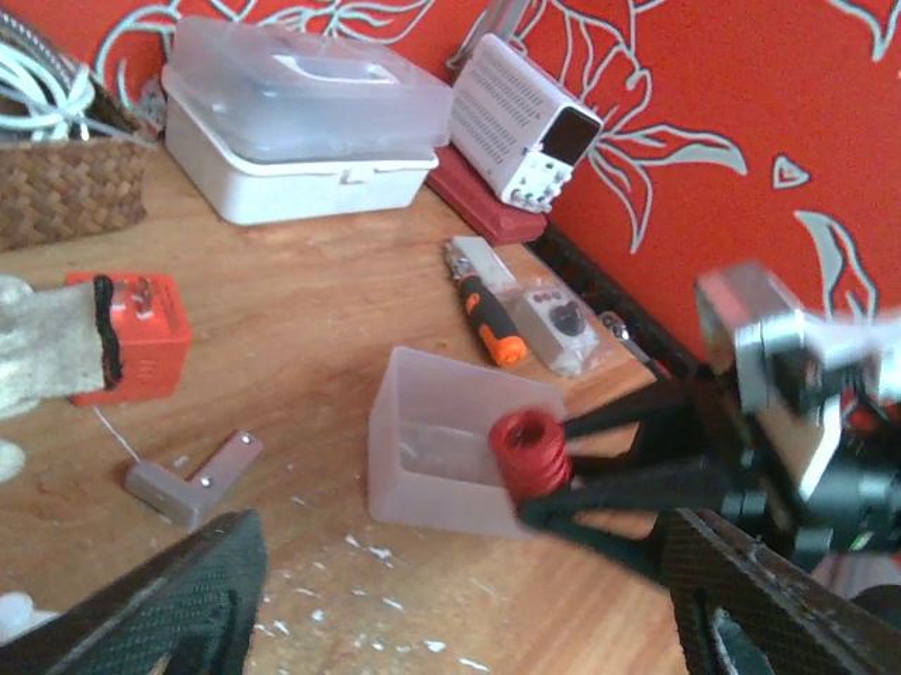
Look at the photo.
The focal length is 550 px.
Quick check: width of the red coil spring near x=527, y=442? Approx. 1.1 in.
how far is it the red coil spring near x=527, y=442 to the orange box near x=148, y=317 Approx. 9.8 in.
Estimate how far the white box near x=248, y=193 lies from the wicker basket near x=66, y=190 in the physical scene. Approx. 5.6 in.
